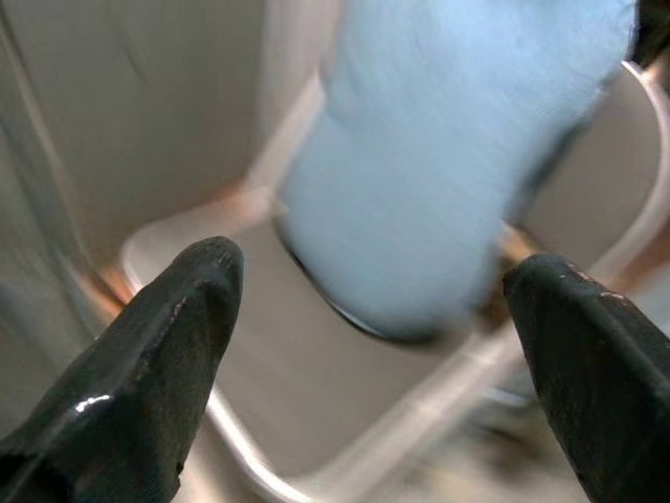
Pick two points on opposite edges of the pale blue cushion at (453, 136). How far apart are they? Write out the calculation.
Physical size ≈ 25.1 cm
Opposite edges: (330, 62), (528, 181)
Size in the image = sqrt((528 - 330)^2 + (181 - 62)^2) = 231 px
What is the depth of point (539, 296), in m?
0.088
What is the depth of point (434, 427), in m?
0.528
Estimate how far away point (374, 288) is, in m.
0.474
